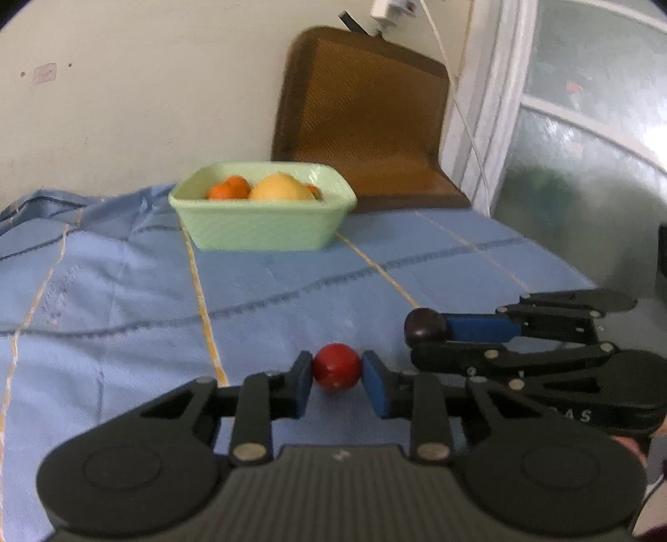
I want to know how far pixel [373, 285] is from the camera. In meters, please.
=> I'd say 0.256 m.
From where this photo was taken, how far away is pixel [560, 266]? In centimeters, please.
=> Depth: 37.8 cm.
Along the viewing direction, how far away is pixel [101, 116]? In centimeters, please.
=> 26.1 cm from the camera.
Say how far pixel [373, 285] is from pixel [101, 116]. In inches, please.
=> Somewhere around 15.6 in.
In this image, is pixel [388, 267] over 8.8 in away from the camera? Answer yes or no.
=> Yes
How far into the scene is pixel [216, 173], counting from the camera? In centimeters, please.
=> Maybe 35.4 cm.
